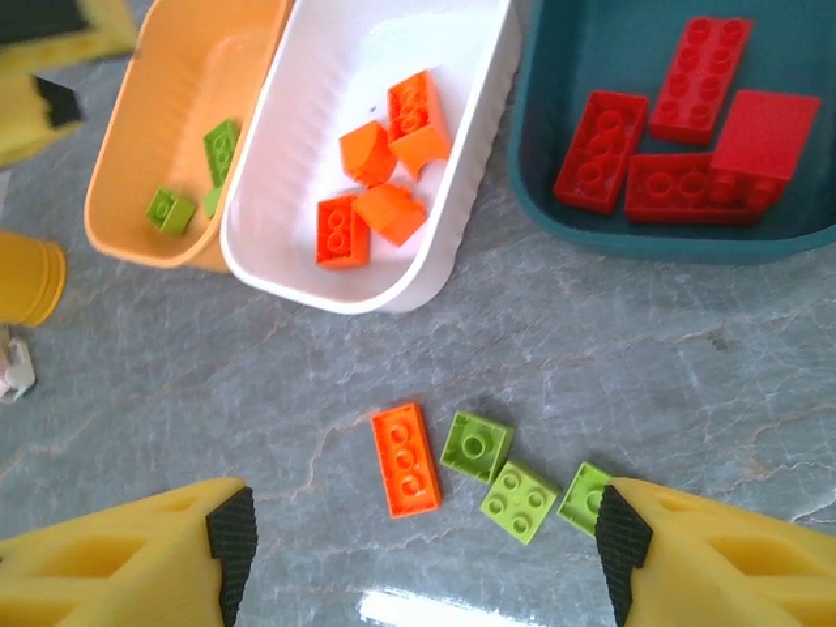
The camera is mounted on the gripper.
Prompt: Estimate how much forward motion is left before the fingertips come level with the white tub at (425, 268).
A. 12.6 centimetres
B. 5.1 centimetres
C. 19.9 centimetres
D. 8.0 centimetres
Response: C

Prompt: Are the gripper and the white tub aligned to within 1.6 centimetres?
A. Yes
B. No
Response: B

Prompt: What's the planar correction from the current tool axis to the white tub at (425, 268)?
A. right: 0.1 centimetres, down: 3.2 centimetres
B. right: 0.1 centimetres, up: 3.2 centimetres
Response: A

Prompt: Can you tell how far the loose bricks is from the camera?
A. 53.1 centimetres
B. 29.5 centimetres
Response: B

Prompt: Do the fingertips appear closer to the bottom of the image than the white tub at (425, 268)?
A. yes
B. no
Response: A

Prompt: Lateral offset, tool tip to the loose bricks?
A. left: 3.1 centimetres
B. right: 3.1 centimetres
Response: B

